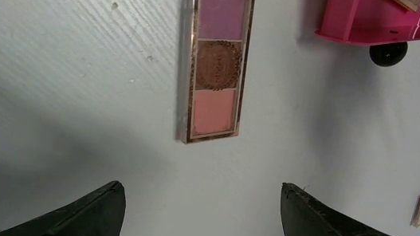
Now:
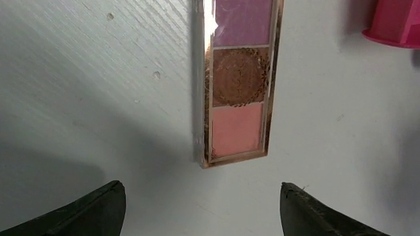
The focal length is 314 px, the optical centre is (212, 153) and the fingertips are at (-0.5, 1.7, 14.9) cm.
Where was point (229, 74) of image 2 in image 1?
[210, 62]
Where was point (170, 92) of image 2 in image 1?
[160, 74]
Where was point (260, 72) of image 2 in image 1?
[234, 62]
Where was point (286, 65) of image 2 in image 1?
[254, 59]
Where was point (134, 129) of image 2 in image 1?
[128, 105]
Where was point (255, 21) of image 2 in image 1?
[232, 20]
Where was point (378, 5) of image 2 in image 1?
[326, 11]
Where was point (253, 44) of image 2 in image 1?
[229, 38]
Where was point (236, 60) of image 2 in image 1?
[216, 51]
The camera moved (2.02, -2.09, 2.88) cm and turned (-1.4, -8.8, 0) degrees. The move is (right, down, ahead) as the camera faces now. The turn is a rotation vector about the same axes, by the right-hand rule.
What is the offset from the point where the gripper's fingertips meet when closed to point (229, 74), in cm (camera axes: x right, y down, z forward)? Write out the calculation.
Same point in image 1: (210, 62)
Lens distortion: small
With the camera's turn undone = (210, 62) rotated by (1.4, 8.8, 0) degrees = (259, 53)
Shift in x = 259 − 229 = 30 px
Pixels from centre = 259 − 212 = 47 px
Depth = (focal length × move right − pixels from centre × move ahead) ÷ shift = (314 × 2.02 − 47 × 2.88) ÷ 30 = (634.28 − 135.36) ÷ 30 = 498.92 ÷ 30 = 16.6 cm
Right of the camera = (x − centre x) × depth ÷ focal length = (229 − 212) × 16.6 ÷ 314 = 0.9 cm
Down from the camera = (y − centre y) × depth ÷ focal length = (74 − 153) × 16.6 ÷ 314 = -4.2 cm
Offset = (right, down, depth) − fingertips = (0.9, -4.2, 16.6) − (-0.5, 1.7, 14.9) = (1.4, -5.9, 1.7) cm
Between the fingers? no
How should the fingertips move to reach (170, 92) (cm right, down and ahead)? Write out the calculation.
Same point in image 1: (160, 74)
Lens distortion: small
With the camera's turn undone = (160, 74) rotated by (1.4, 8.8, 0) degrees = (209, 67)
Shift in x = 209 − 170 = 39 px
Pixels from centre = 209 − 212 = -3 px
Depth = (focal length × move right − pixels from centre × move ahead) ÷ shift = (314 × 2.02 − (-3) × 2.88) ÷ 39 = (634.28 − (-8.64)) ÷ 39 = 642.92 ÷ 39 = 16.5 cm
Right of the camera = (x − centre x) × depth ÷ focal length = (170 − 212) × 16.5 ÷ 314 = -2.2 cm
Down from the camera = (y − centre y) × depth ÷ focal length = (92 − 153) × 16.5 ÷ 314 = -3.2 cm
Offset = (right, down, depth) − fingertips = (-2.2, -3.2, 16.5) − (-0.5, 1.7, 14.9) = (-1.7, -4.9, 1.6) cm
Between the fingers? no
